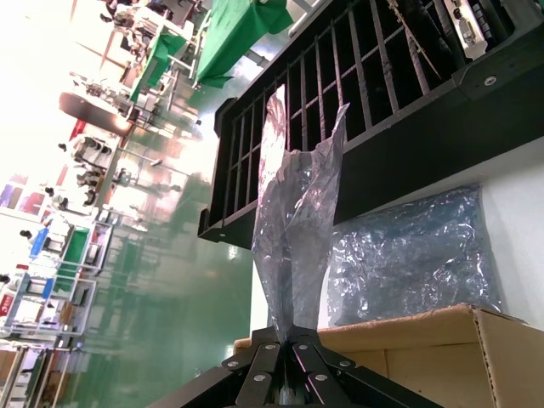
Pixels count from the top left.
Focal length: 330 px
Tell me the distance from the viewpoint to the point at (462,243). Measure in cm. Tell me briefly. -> Approximately 40.1 centimeters.
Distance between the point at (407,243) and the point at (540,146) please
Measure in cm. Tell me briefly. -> Around 18.7 centimeters, point to point.
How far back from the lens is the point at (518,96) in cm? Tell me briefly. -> It's 32.5 centimeters away.
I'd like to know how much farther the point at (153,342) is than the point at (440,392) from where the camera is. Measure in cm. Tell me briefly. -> The point at (153,342) sits 310.2 centimeters further back.
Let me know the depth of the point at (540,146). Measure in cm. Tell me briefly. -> Roughly 37.2 centimeters.
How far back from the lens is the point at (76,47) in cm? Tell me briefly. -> The camera is 623.2 centimeters from the point at (76,47).
